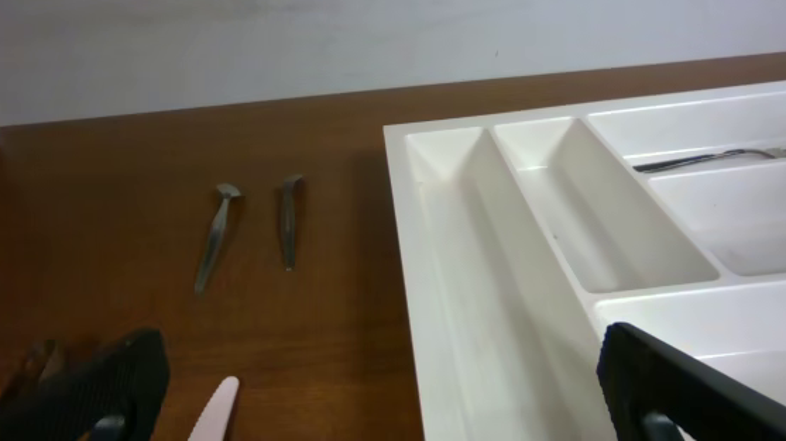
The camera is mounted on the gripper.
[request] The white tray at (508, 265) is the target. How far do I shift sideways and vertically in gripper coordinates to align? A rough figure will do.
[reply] right 9 cm, down 13 cm
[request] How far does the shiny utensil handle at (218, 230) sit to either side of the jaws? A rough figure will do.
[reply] left 14 cm
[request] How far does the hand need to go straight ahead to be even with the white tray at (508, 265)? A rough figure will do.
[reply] around 21 cm
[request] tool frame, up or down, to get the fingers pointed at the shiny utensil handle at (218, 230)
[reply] down
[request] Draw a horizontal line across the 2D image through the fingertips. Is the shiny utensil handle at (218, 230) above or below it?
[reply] above
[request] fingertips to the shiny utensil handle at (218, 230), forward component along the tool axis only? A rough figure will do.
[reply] around 26 cm
